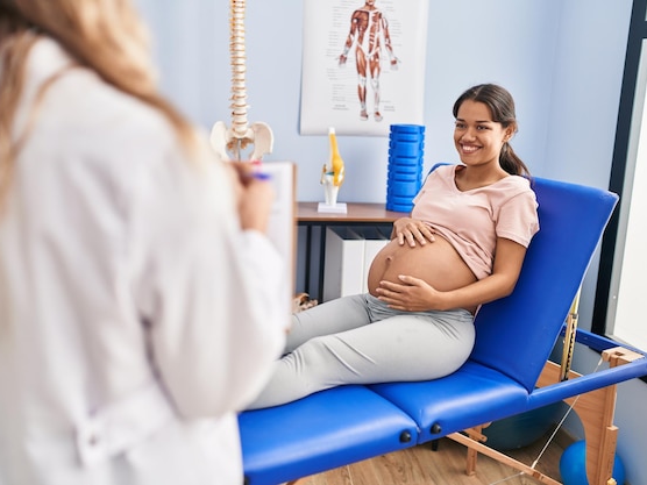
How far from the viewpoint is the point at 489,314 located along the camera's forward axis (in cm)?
181

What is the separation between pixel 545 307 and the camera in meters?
1.65

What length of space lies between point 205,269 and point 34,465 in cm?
32

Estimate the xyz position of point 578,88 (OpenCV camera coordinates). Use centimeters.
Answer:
(105, -63, 264)

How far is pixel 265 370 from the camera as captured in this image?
30.1 inches

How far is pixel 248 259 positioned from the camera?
75cm

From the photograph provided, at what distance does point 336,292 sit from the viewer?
2.57 meters

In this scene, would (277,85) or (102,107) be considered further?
(277,85)

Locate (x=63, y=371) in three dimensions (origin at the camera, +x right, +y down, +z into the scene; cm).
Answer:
(-28, 14, 70)

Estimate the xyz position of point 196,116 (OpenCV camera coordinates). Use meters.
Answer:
(-0.51, -0.51, 2.59)

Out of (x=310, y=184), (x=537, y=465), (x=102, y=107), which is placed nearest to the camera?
(x=102, y=107)

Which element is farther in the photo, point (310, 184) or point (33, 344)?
point (310, 184)

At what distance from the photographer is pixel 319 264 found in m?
2.74

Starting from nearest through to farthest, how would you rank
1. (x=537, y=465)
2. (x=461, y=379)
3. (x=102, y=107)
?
(x=102, y=107) < (x=461, y=379) < (x=537, y=465)

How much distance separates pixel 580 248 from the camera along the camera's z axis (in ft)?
5.29

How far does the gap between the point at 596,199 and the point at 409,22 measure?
54.4 inches

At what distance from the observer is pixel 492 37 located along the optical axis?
9.18 feet

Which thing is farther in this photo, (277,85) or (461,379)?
(277,85)

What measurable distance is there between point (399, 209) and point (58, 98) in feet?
6.61

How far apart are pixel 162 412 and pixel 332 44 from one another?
6.98ft

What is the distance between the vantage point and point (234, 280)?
0.69m

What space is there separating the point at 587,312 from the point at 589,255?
3.30 ft

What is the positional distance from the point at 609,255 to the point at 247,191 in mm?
1974
